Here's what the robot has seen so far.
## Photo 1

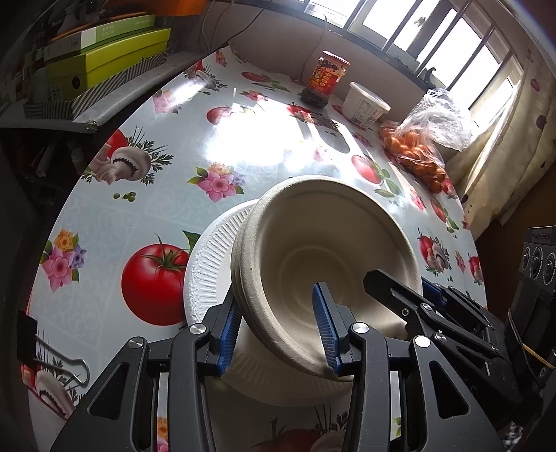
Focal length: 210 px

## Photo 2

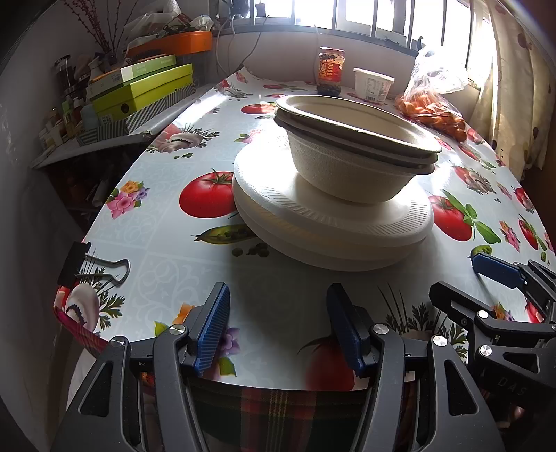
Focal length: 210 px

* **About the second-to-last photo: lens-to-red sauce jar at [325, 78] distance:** 35.9 centimetres.
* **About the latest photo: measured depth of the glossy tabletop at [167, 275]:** 13.4 centimetres.
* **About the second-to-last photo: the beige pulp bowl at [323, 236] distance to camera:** 16.5 centimetres.
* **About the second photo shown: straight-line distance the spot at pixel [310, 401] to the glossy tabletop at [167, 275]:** 12.1 centimetres.
